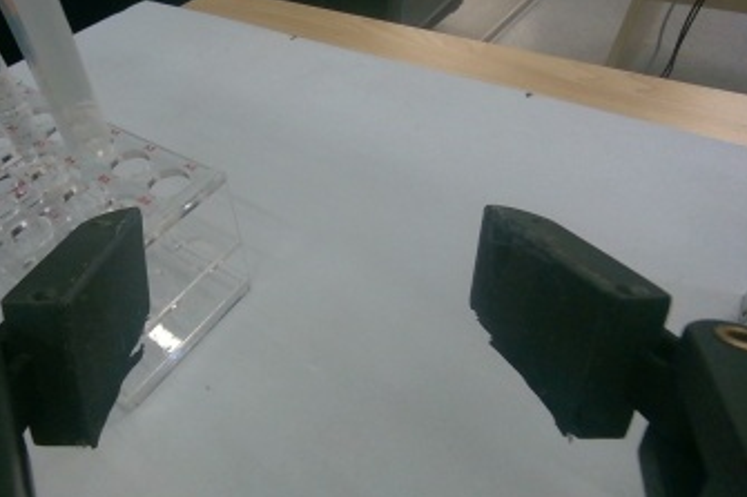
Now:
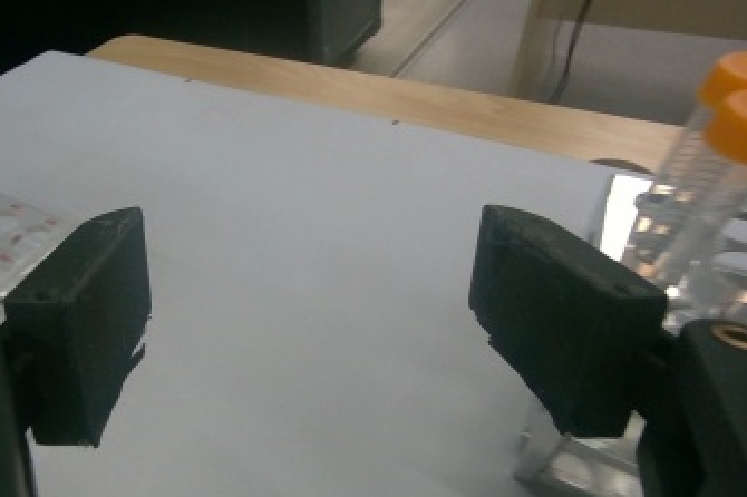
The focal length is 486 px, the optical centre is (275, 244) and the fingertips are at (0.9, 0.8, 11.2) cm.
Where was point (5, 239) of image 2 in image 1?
[141, 182]
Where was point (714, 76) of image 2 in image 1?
out of view
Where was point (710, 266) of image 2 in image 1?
out of view
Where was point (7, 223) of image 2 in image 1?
[140, 166]
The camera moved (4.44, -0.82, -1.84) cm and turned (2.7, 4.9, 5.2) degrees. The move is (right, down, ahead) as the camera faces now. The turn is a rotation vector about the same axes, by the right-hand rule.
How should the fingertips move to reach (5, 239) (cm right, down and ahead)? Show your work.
Same point in image 1: (141, 182)
Lens distortion: small
Without the rotation = (141, 182) rotated by (-2.7, -4.9, -5.2) degrees = (92, 218)
Shift in x = 92 − 5 = 87 px
Pixels from centre = 92 − 275 = -183 px
Depth = (focal length × move right − pixels from centre × move ahead) / shift = (486 × 4.44 − (-183) × (-1.84)) / 87 = (2157.84 − 336.72) / 87 = 1821.12 / 87 = 20.9 cm
Right of the camera = (x − centre x) × depth / focal length = (5 − 275) × 20.9 / 486 = -11.6 cm
Down from the camera = (y − centre y) × depth / focal length = (239 − 244) × 20.9 / 486 = -0.2 cm
From the fingertips = (right, down, depth) − fingertips = (-11.6, -0.2, 20.9) − (0.9, 0.8, 11.2) = (-12.5, -1.0, 9.7) cm
Between the fingers? no
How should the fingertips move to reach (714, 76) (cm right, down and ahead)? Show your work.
Same point in image 1: out of view, so can't triangulate
Estimated depth ≈ 14.0 cm
Right of the camera ≈ 12.8 cm
Down from the camera ≈ -4.9 cm
From the fingertips = (right, down, depth) − fingertips = (12.8, -4.9, 14.0) − (0.9, 0.8, 11.2) = (11.9, -5.7, 2.8) cm
Between the fingers? no
